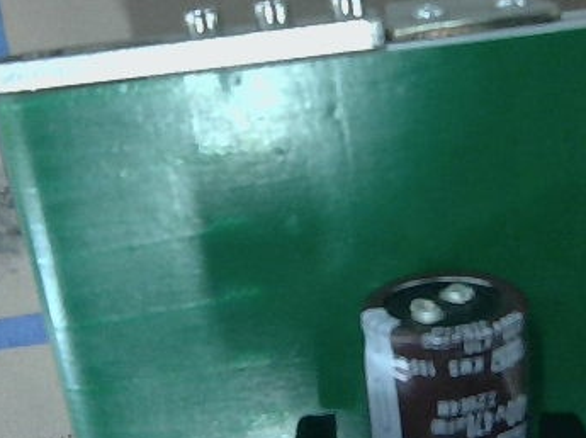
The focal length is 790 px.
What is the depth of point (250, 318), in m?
0.16
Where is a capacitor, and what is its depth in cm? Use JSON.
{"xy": [447, 372], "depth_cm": 13.2}
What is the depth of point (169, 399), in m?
0.17
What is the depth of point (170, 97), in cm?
15.1
